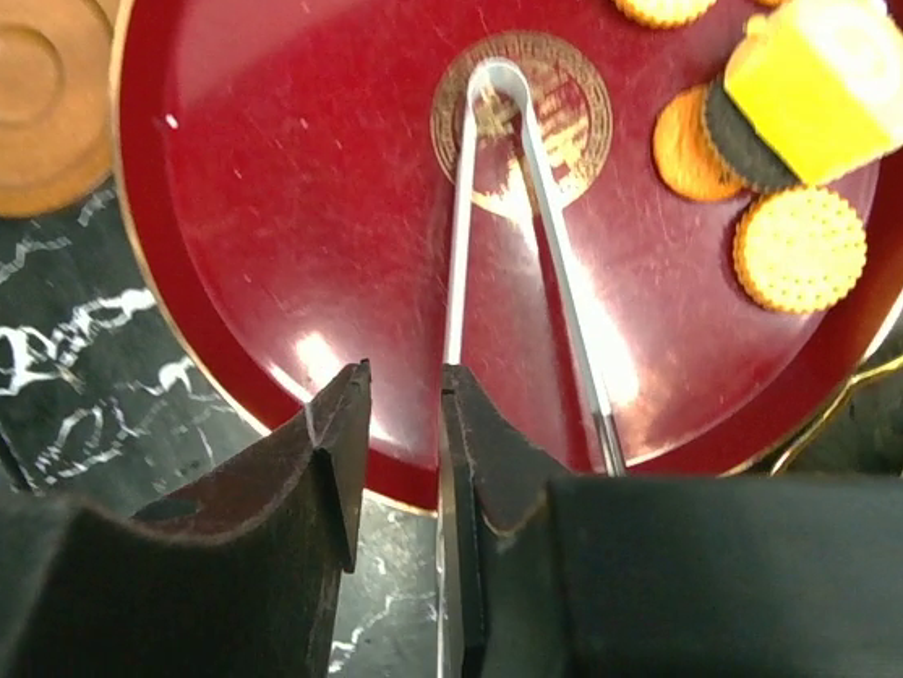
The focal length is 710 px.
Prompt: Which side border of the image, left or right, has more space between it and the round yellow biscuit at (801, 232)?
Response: Left

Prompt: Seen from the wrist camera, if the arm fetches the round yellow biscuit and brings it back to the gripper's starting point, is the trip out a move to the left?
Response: No

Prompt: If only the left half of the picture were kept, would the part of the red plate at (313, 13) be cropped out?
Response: No

